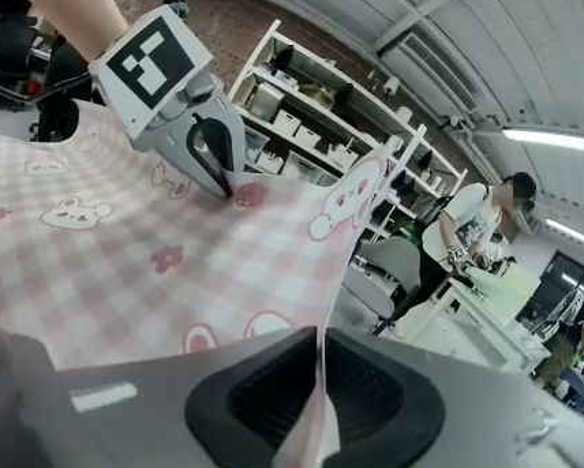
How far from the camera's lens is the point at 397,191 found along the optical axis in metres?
2.326

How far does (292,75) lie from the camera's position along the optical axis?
2107 millimetres

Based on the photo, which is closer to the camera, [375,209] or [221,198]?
[221,198]

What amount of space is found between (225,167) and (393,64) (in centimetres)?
304.5

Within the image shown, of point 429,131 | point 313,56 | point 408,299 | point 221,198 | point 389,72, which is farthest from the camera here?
point 429,131

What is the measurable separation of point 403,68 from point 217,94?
3.002 m

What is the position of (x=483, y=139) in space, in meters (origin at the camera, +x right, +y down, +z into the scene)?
(3.213, -1.623, 2.417)

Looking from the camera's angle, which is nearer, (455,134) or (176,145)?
(176,145)

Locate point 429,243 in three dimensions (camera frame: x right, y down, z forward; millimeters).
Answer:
(976, 74, 1278)

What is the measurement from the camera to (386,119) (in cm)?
209.9

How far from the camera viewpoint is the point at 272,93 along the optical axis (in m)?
1.762

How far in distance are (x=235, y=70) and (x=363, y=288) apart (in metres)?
2.857

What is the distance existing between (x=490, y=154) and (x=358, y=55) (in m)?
2.995

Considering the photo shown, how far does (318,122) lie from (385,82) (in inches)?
46.14

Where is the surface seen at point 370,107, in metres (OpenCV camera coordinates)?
(0.880, -1.490, 2.050)

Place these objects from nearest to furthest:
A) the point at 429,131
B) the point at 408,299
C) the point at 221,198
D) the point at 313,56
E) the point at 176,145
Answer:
the point at 176,145, the point at 221,198, the point at 408,299, the point at 313,56, the point at 429,131

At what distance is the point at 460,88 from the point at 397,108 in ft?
3.017

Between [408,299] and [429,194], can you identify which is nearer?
[408,299]

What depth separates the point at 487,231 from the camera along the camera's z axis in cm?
110.0

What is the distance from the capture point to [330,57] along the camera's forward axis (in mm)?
2154

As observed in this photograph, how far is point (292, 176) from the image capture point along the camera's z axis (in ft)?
6.895

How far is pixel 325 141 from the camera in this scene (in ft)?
8.257

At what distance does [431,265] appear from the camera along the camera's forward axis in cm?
125.2
